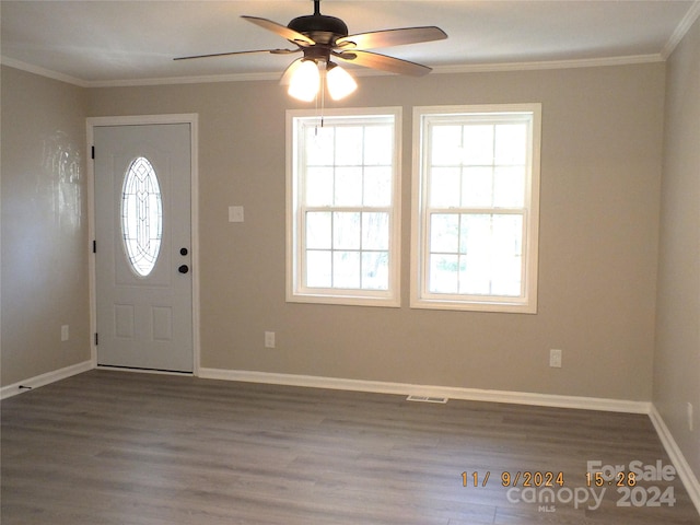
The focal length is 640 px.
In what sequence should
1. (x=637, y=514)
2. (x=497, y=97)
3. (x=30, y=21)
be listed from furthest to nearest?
(x=497, y=97), (x=30, y=21), (x=637, y=514)

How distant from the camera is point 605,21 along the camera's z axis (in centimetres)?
350

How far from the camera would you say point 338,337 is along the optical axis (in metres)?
4.92

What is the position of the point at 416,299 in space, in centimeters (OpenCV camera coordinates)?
(49, 27, 475)

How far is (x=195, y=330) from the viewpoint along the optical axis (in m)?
5.21

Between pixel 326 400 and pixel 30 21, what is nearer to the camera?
pixel 30 21

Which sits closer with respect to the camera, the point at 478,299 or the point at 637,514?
the point at 637,514

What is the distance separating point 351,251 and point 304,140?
0.94 m

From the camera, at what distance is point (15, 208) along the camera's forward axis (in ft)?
15.1

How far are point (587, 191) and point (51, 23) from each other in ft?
11.5

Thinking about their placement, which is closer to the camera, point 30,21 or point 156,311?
point 30,21

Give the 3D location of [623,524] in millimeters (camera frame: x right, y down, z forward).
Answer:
(1188, 1136, 2787)

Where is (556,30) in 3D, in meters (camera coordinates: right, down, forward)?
(1.17, -1.32, 3.66)

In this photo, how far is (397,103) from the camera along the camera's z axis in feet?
15.4

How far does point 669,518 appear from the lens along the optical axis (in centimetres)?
283

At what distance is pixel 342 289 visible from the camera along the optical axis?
5.00m

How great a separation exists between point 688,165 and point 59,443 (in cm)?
382

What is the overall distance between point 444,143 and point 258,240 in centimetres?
160

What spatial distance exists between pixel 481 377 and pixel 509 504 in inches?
68.2

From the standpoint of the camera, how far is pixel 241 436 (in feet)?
12.6

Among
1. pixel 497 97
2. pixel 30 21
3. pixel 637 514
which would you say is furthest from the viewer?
pixel 497 97

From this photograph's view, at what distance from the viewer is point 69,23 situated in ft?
11.9

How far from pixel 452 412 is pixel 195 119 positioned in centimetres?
297
